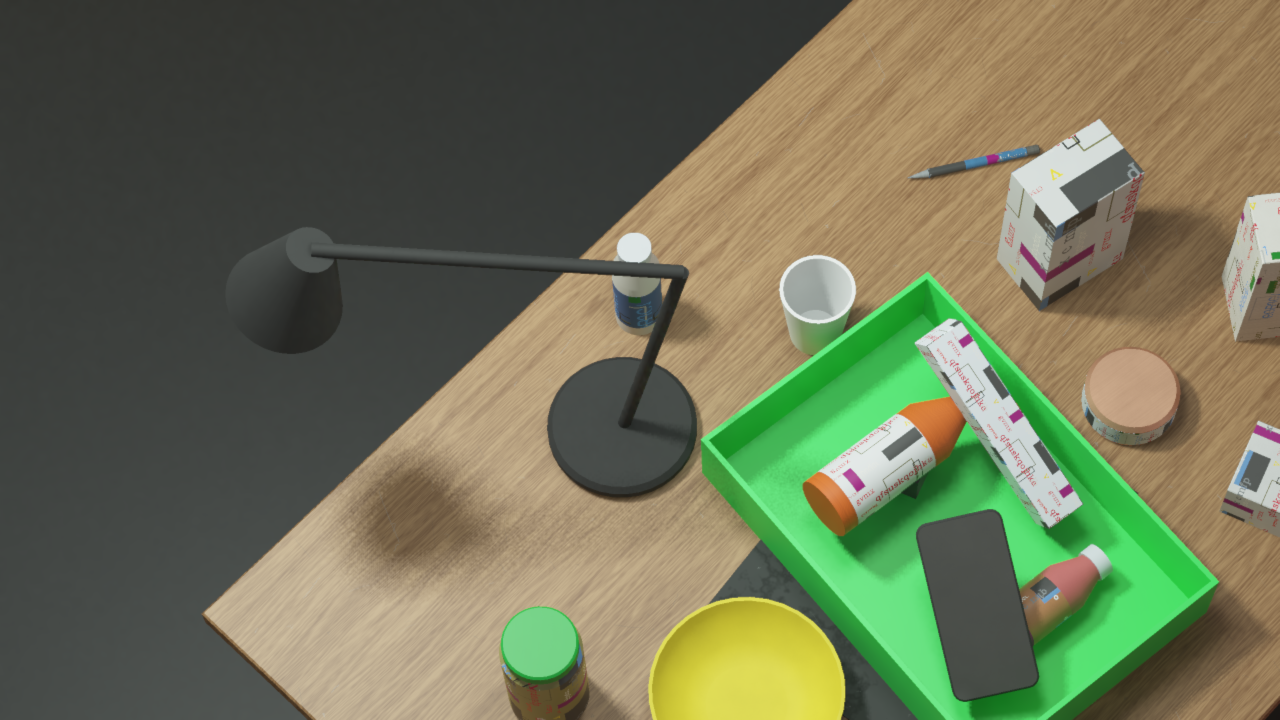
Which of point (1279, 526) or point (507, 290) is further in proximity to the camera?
point (507, 290)

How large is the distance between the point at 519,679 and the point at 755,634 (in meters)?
0.23

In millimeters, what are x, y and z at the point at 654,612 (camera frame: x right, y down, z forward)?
(13, 222, 2564)

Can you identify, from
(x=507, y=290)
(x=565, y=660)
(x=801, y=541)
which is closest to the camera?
(x=565, y=660)

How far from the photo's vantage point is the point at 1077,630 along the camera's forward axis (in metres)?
2.54

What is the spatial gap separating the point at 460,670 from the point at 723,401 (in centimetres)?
34.5

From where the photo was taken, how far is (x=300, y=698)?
2.54 metres

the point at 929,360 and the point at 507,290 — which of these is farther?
the point at 507,290

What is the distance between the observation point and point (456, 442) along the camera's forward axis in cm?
264.0

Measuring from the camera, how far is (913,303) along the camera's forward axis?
263.7 centimetres

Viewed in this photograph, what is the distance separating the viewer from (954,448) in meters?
2.62

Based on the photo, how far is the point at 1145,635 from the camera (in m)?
2.46

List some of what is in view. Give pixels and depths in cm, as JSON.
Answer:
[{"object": "bottle", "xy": [636, 292], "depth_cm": 259.9}]

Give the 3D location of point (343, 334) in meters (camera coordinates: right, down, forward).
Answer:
(-0.363, -0.031, 3.573)

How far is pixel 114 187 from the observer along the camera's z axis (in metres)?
3.67

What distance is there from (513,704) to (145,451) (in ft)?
3.76

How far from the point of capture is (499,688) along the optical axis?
2539mm

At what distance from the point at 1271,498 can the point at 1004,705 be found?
0.29 meters
